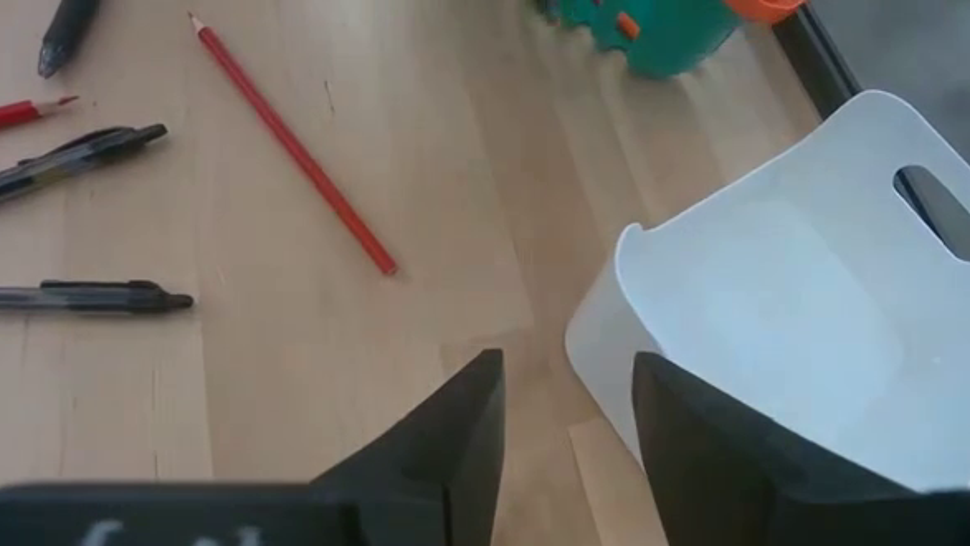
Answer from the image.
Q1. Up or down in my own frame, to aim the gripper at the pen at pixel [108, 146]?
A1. The gripper should go up.

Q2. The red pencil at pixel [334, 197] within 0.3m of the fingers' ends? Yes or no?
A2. yes

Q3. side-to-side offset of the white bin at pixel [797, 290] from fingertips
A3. Something like 14.3cm right.

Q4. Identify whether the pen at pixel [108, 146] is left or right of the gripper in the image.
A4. Confirmed: left.

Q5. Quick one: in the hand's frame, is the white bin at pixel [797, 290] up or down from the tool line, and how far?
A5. Move the gripper 4.4cm down.

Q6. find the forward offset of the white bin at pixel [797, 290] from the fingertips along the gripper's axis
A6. 18.3cm along the approach axis.

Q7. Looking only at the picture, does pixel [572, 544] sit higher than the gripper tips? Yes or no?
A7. No.

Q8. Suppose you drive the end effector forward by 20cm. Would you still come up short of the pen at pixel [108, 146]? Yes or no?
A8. no

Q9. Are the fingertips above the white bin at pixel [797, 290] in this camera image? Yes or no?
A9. No.

